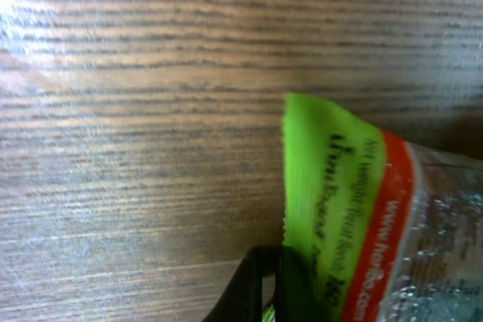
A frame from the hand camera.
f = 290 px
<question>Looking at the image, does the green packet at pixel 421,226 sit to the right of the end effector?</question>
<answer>yes</answer>
